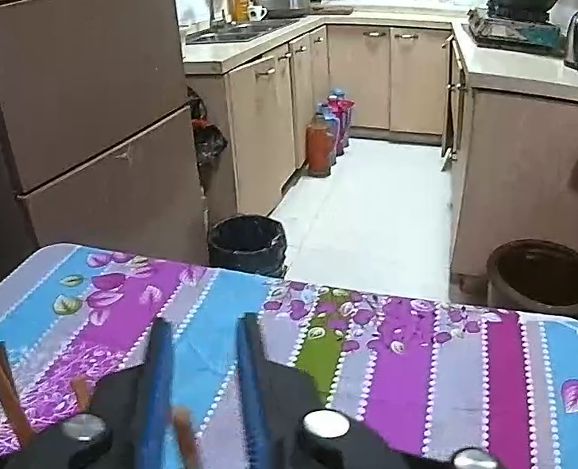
distance camera to the spot at x=130, y=183: 1.05 m
the spot at x=209, y=74 camera range: 1.59 m
range to the spot at x=469, y=201: 1.54 m
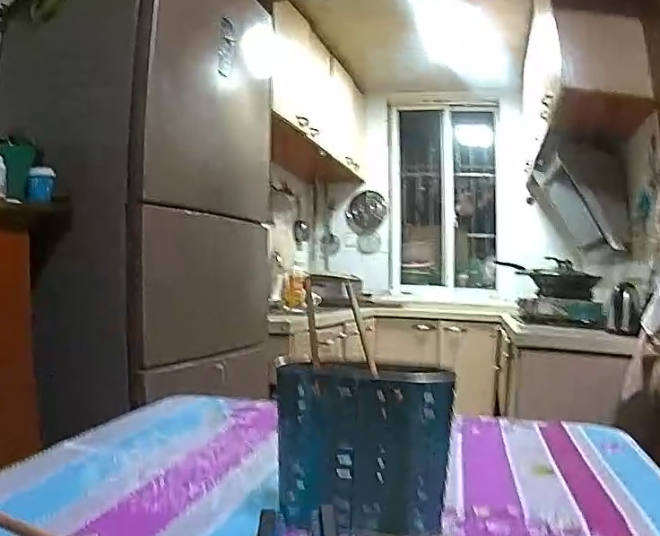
distance camera to the spot at x=345, y=504: 0.42 m
the spot at x=304, y=467 camera range: 0.43 m
range to the spot at x=328, y=281: 3.27 m
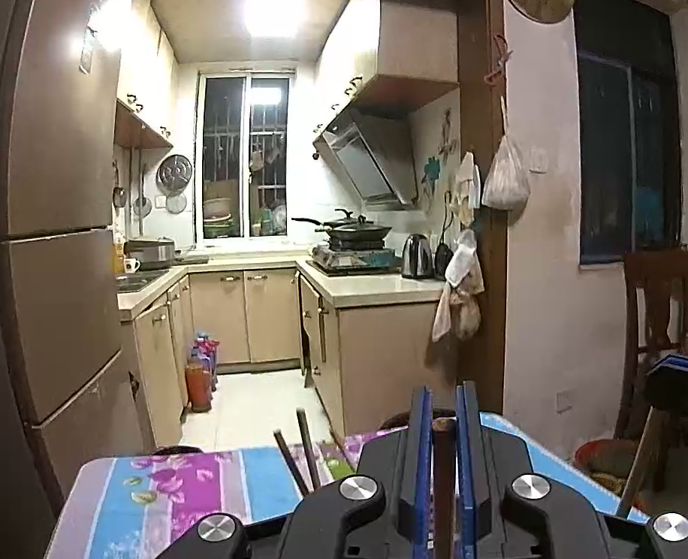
distance camera to the spot at x=610, y=47: 1.70 m
the spot at x=363, y=62 camera range: 1.90 m
range to the spot at x=187, y=246: 3.46 m
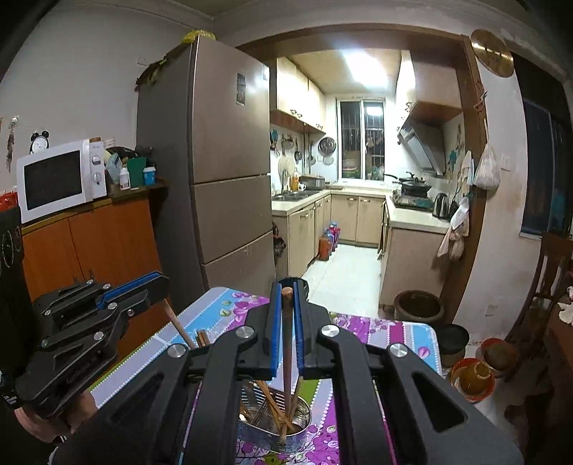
distance camera to the spot at x=363, y=130: 3.03 m
the spot at x=131, y=114 camera range: 0.92 m
range to the spot at x=106, y=163: 0.68 m
